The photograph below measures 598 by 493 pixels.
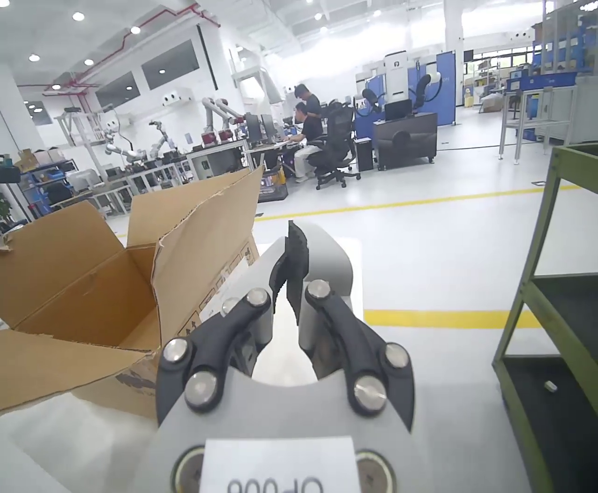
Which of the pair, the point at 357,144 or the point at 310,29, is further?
the point at 310,29

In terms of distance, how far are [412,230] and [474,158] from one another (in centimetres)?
210.7

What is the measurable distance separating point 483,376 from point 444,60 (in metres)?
5.80

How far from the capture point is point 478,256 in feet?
4.25

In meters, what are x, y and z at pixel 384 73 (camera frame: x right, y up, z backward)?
(1.277, 2.218, -2.796)

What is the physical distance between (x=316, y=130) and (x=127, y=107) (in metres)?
4.99

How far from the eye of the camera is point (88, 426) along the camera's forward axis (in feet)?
1.02

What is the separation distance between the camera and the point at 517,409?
54.9 centimetres

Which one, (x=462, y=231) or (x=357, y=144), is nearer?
(x=462, y=231)

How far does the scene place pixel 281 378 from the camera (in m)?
0.32

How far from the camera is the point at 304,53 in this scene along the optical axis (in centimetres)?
542.1

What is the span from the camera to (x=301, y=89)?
3.09m

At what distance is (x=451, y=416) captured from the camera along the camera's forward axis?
0.70 meters

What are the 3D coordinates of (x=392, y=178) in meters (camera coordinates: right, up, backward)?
(1.307, 0.792, -2.737)

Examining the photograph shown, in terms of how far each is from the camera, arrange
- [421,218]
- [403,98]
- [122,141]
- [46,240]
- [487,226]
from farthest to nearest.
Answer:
[122,141] > [403,98] > [421,218] > [487,226] > [46,240]

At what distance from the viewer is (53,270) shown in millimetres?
362

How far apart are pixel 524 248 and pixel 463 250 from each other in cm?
35.3

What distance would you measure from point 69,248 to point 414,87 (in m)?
3.85

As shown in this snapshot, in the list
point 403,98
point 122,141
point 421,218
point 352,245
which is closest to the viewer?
point 352,245

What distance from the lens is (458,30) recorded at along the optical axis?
4750 millimetres

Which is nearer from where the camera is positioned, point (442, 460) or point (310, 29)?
point (442, 460)

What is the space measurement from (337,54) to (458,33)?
2977 millimetres

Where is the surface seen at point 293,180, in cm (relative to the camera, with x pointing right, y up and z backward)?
(8.1, 94.5, -347.3)
